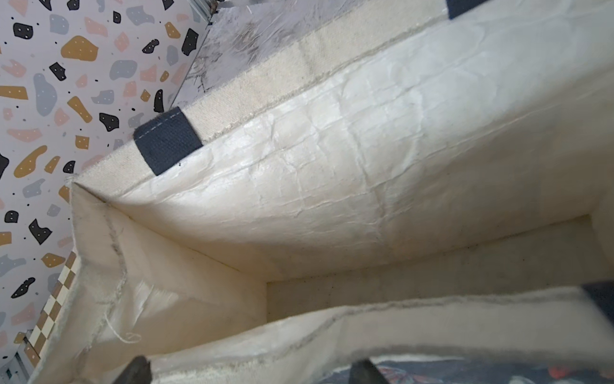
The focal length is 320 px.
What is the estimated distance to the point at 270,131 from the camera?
0.184 meters

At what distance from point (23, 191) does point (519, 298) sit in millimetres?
658

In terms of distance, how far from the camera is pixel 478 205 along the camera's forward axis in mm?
264

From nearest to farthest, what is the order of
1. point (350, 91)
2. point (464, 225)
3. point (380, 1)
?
1. point (380, 1)
2. point (350, 91)
3. point (464, 225)

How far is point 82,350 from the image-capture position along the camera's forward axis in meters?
0.161

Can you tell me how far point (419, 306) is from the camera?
12.2 centimetres

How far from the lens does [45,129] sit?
478mm

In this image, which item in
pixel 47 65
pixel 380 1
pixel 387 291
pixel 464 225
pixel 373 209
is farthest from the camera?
pixel 47 65

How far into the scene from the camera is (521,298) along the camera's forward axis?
0.119 metres

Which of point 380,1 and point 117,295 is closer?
point 380,1

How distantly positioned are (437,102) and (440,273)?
177mm

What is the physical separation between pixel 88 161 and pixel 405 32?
1.983 ft

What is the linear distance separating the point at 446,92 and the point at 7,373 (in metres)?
0.787

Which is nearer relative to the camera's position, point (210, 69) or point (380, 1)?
point (380, 1)

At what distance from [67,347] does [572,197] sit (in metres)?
0.344

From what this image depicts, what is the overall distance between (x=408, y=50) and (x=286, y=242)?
6.67 inches

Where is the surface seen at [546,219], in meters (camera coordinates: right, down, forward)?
(0.184, 0.020, 0.291)

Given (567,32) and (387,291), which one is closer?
(567,32)

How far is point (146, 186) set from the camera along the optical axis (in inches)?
7.82

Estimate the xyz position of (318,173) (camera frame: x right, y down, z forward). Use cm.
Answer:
(0.6, -1.1, 21.4)

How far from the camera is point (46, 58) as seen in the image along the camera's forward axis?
1.507 feet

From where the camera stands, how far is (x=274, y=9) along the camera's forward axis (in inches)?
22.44

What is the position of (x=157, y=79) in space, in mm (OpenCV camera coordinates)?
(-318, -222, 633)
